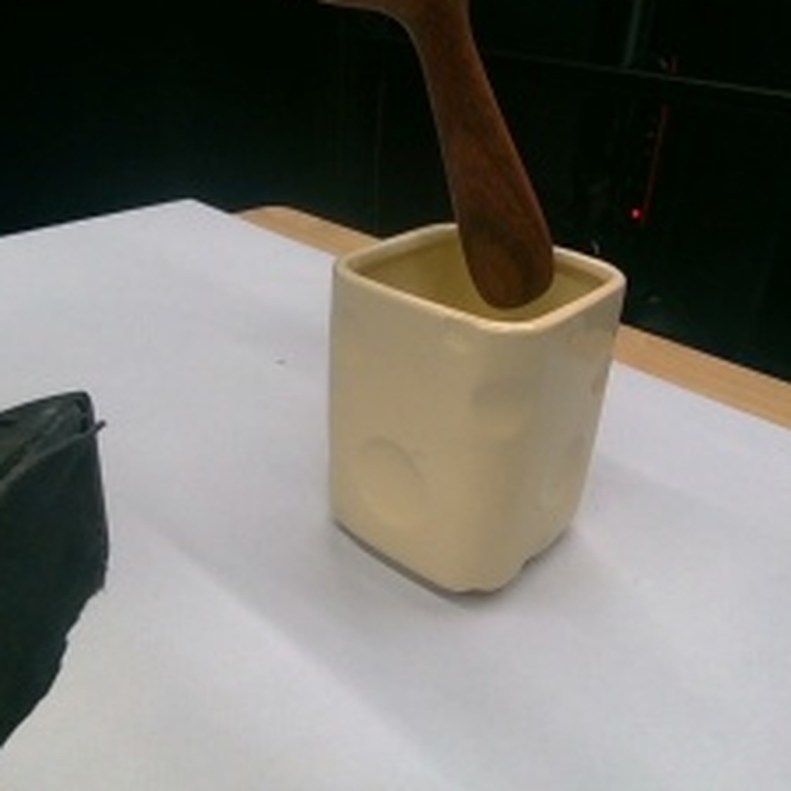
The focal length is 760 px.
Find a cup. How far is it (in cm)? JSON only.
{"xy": [463, 379], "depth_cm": 22.6}
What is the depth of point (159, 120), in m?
1.07
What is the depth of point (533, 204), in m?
0.25
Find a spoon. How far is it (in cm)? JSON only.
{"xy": [512, 246], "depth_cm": 25.5}
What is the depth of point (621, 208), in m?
2.00
